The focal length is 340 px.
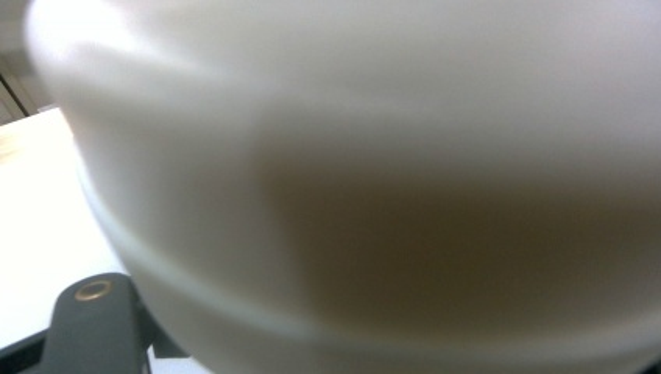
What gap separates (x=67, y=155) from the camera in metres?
0.202

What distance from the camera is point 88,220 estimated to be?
16.3 centimetres

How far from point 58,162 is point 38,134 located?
0.094 metres

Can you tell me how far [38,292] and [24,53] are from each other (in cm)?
128.9

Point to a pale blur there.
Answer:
(390,194)

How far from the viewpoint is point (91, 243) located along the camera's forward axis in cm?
15.3

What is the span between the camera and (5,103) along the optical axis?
1.032 meters

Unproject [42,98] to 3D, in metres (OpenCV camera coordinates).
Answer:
(-0.950, -0.292, 1.108)

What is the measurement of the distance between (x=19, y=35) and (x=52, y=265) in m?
1.274

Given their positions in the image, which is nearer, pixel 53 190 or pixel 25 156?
pixel 53 190

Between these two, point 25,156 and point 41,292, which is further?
point 25,156

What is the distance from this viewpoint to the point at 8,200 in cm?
17.2

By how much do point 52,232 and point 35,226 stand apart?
0.035ft

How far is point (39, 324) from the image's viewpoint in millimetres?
123

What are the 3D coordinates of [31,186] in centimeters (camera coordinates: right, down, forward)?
(-16.0, -0.1, 18.0)

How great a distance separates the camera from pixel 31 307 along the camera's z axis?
5.11 inches

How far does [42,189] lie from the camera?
0.179m
